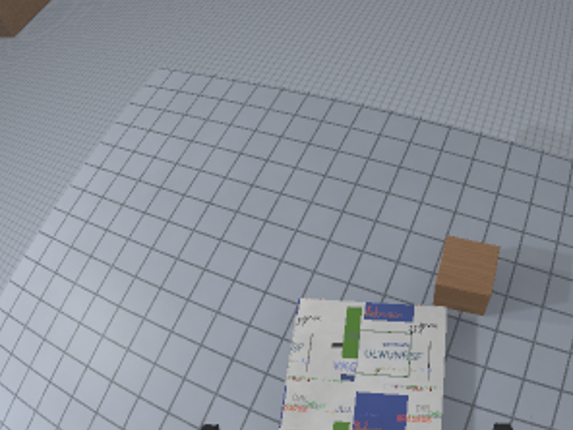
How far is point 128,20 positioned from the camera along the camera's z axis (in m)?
1.964

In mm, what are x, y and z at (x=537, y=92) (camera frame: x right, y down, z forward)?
(723, -371, 1328)

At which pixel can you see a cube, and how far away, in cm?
[465,276], 38.7 cm

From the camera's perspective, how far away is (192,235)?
1.717 ft

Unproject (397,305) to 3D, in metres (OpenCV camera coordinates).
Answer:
(0.094, 0.076, 0.417)

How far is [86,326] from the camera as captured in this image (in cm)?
49.3

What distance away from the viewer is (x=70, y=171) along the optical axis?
5.057ft

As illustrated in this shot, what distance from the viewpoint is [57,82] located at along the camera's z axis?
1842 millimetres

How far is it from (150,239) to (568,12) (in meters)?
1.664

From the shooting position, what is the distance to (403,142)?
0.531 metres

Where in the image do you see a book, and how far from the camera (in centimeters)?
(361, 417), 37.4 centimeters

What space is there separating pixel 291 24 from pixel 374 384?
154.4 cm

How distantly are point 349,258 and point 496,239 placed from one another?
141 millimetres

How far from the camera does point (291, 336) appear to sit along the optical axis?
44.2 cm

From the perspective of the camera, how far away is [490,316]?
1.345 feet
